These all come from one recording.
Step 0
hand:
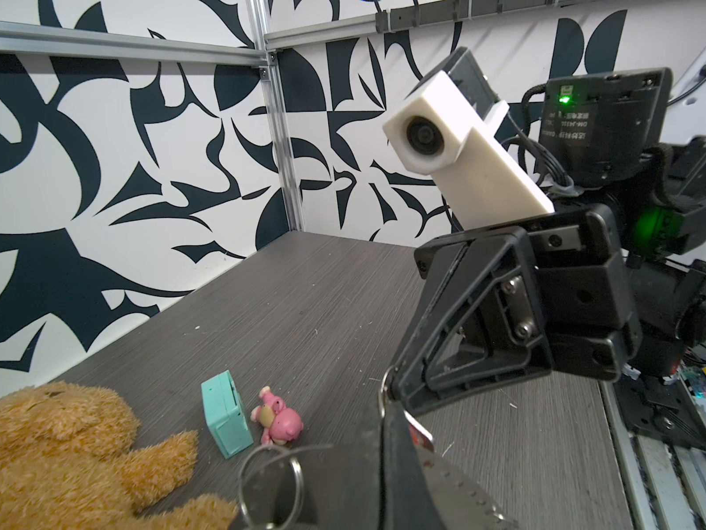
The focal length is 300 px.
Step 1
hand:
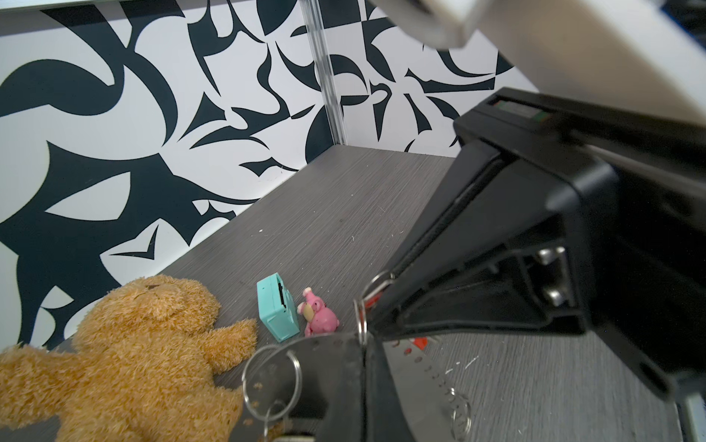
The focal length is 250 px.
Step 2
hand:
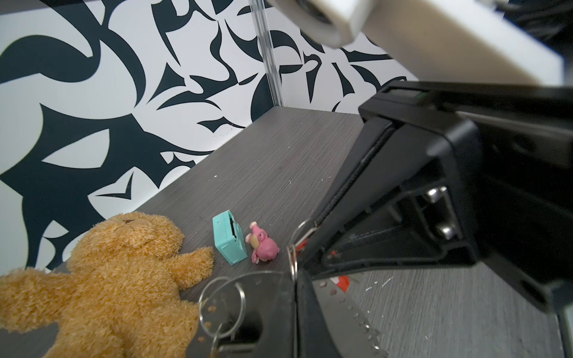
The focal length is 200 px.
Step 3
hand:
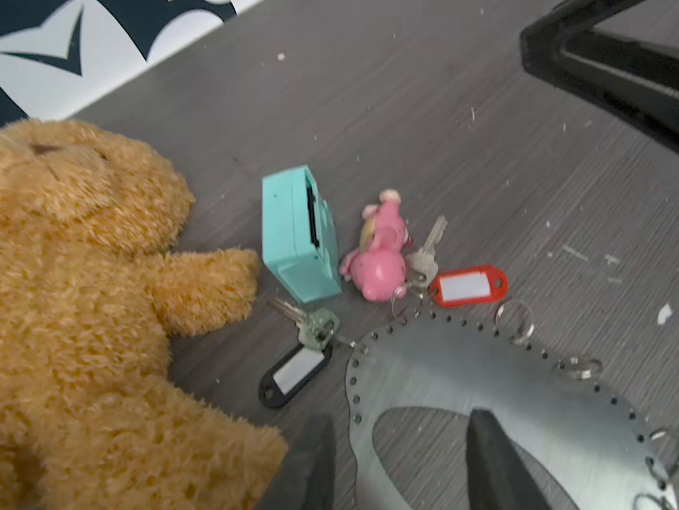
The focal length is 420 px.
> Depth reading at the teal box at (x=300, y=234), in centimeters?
About 24.4 centimeters.
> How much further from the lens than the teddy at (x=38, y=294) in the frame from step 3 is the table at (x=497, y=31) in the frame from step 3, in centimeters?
About 13.4 centimeters.
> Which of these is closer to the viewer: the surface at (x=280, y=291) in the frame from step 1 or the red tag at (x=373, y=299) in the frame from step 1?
The red tag at (x=373, y=299) in the frame from step 1.
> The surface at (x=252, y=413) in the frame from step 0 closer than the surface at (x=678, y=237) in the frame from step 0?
No.
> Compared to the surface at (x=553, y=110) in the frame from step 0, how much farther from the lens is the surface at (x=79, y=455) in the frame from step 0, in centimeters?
About 13.2 centimeters.
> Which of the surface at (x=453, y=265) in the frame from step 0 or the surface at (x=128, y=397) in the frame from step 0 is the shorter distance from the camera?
The surface at (x=453, y=265) in the frame from step 0.
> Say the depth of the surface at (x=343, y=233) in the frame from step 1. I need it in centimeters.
About 48.2 centimeters.
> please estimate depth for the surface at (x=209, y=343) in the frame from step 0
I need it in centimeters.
About 50.4 centimeters.
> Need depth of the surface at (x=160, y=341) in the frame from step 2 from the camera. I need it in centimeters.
About 19.8 centimeters.
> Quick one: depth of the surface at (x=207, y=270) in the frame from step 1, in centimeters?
About 48.5 centimeters.
